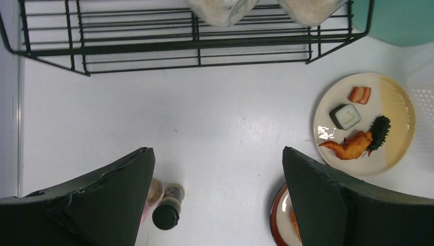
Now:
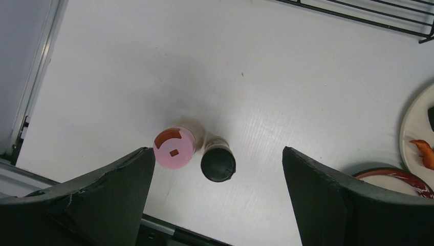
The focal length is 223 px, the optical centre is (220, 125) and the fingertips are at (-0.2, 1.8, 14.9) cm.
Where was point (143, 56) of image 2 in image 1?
[95, 139]
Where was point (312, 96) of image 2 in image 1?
[236, 130]
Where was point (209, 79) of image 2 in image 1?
[151, 141]
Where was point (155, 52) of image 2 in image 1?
[102, 134]
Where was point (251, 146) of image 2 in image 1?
[201, 183]
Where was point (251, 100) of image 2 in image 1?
[189, 148]
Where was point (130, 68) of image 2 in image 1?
[87, 151]
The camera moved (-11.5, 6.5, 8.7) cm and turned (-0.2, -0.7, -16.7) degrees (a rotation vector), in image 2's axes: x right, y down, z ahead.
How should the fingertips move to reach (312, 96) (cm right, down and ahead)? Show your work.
Same point in image 1: (236, 130)
Lens distortion: small
With the camera's turn undone = (236, 130) rotated by (0.2, 0.7, 16.7) degrees = (237, 134)
Parallax in x = 237 − 312 = -75 px
Pixels from centre = 237 − 220 = 17 px
Depth = (focal length × move right − pixels from centre × move ahead) ÷ parallax = (223 × (-11.5) − 17 × 8.7) ÷ (-75) = (-2564.5 − 147.9) ÷ (-75) = -2712.4 ÷ (-75) = 36.2 cm
Right of the camera ≈ 15.1 cm
Down from the camera ≈ -4.8 cm
From the fingertips = (right, down, depth) − fingertips = (15.1, -4.8, 36.2) − (-0.2, 1.8, 14.9) = (15.3, -6.6, 21.3) cm
Between the fingers? no
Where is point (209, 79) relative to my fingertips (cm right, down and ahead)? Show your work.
Same point in image 1: (151, 141)
Lens distortion: small
With the camera's turn undone = (151, 141) rotated by (0.2, 0.7, 16.7) degrees = (152, 120)
Parallax in x = 152 − 209 = -57 px
Pixels from centre = 152 − 220 = -68 px
Depth = (focal length × move right − pixels from centre × move ahead) ÷ parallax = (223 × (-11.5) − (-68) × 8.7) ÷ (-57) = (-2564.5 − (-591.6)) ÷ (-57) = -1972.9 ÷ (-57) = 34.6 cm
Right of the camera = (x − centre x) × depth ÷ focal length = (209 − 220) × 34.6 ÷ 223 = -1.7 cm
Down from the camera = (y − centre y) × depth ÷ focal length = (79 − 125) × 34.6 ÷ 223 = -7.1 cm
From the fingertips = (right, down, depth) − fingertips = (-1.7, -7.1, 34.6) − (-0.2, 1.8, 14.9) = (-1.5, -8.9, 19.7) cm
Between the fingers? no
